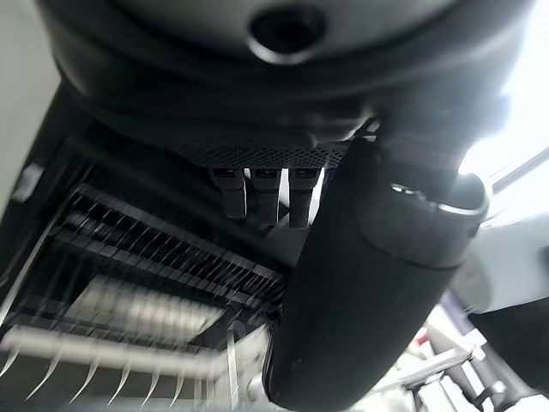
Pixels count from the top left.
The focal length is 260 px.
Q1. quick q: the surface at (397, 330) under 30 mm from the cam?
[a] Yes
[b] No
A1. b

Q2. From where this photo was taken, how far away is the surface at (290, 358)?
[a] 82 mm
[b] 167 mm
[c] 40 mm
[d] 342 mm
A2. a

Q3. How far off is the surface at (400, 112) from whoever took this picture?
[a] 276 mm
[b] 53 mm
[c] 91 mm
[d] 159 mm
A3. b

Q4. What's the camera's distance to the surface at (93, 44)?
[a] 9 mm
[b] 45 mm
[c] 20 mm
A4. b

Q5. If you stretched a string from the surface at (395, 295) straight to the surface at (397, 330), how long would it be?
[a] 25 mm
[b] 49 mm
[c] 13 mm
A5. c

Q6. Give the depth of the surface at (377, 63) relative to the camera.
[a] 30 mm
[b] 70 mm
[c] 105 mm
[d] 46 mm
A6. d

